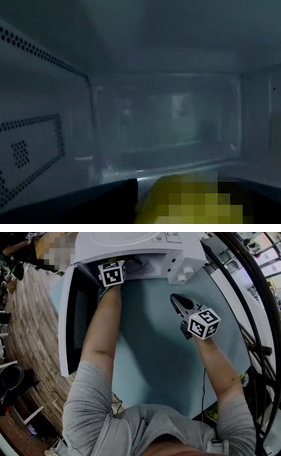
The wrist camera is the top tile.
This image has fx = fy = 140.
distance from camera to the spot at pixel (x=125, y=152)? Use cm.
26.5
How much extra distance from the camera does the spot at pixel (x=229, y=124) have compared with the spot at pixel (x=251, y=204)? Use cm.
21.2
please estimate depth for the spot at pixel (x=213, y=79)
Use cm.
25.3
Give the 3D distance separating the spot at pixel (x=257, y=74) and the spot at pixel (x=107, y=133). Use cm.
28.9
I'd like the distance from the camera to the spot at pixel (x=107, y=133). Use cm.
25.5
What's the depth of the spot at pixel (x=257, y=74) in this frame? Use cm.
20.0
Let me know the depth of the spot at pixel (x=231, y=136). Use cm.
26.8
